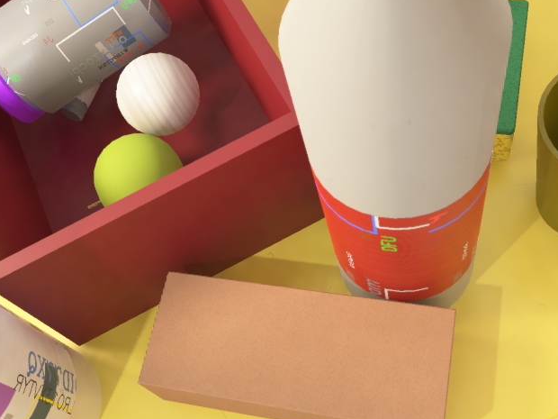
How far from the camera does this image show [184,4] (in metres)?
0.610

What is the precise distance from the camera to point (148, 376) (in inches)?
16.69

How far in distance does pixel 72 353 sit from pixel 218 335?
0.335ft

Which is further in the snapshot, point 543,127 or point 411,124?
point 543,127

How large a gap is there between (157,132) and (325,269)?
14.7 cm

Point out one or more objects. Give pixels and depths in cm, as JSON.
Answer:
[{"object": "ball", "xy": [157, 94], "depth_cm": 47.5}, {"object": "box", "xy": [300, 354], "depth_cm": 41.3}]

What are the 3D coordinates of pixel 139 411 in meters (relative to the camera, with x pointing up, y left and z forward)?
(-0.130, 0.090, 0.467)

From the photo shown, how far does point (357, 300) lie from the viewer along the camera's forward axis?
0.421m

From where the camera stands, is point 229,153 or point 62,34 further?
point 62,34

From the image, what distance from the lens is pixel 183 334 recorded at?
43.1 centimetres

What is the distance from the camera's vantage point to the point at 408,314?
412mm

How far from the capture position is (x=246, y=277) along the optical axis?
19.48 inches

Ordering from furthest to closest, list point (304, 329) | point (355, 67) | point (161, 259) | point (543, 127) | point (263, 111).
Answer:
point (263, 111)
point (161, 259)
point (304, 329)
point (543, 127)
point (355, 67)

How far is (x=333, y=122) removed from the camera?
0.881 ft

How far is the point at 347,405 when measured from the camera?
0.396m

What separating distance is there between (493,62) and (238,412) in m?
0.282

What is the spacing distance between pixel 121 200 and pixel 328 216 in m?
0.114

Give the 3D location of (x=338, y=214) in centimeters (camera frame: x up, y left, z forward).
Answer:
(-0.3, -2.9, 35.2)
